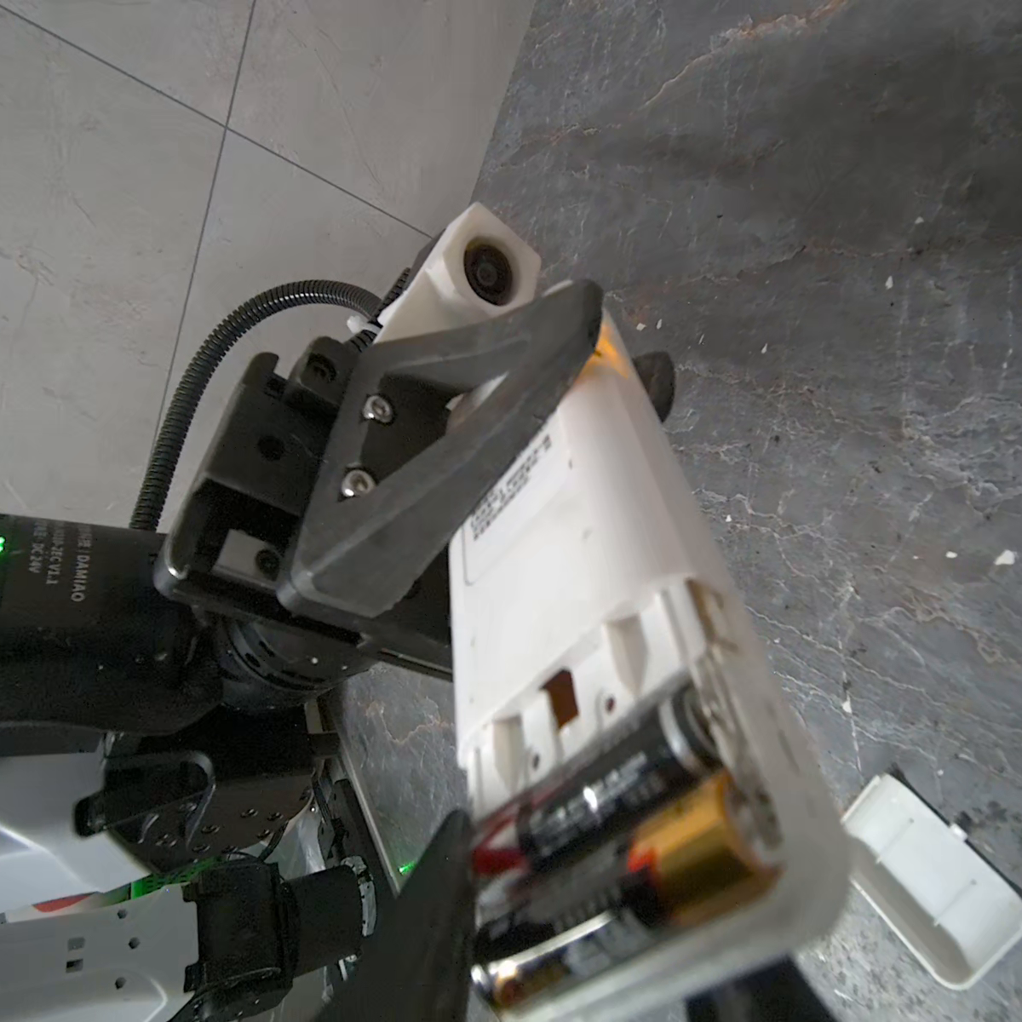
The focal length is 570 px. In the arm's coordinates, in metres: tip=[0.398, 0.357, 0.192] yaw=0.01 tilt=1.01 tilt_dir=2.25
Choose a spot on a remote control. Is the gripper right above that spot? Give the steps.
Remote control: pixel (574, 531)
Going straight down, the gripper lands at: (904, 744)
Offset right in the image ≈ 0.011 m (measured in the arm's xy plane; from this camera angle, the point appears left of the landing spot)
Offset up in the image ≈ 0.045 m
Image right, in the arm's axes = (cos(yaw), sin(yaw)) = (cos(0.01), sin(0.01)) = (1.000, 0.010)
Image up, in the arm's axes = (-sin(yaw), cos(yaw)) = (-0.010, 1.000)
Move = offset right · image right + offset up · image up = 0.011 · (1.000, 0.010) + 0.045 · (-0.010, 1.000) = (0.011, 0.045) m
Target = tip + move = (0.398, 0.357) + (0.011, 0.045) = (0.409, 0.402) m
Length of the move = √(0.011² + 0.045²) = 0.046 m
Lined up (within 0.02 m)? 0.046 ≥ 0.02, so no
